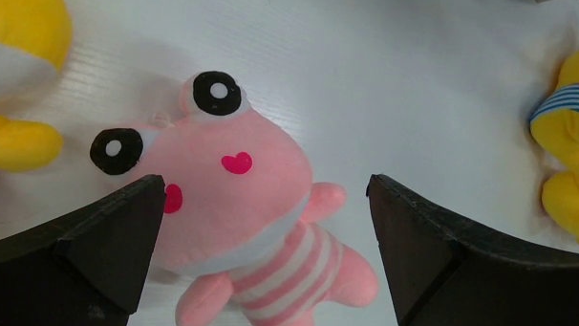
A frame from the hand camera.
Along the gripper's pointing direction, how far is the fingertip plane from the yellow plush doll seen at x=10, y=21?
[A] 12.0 cm
[B] 5.6 cm
Answer: [B]
Side offset from my fingertips to the yellow plush doll seen at x=10, y=21?
[A] right by 10.8 cm
[B] left by 10.8 cm
Answer: [B]
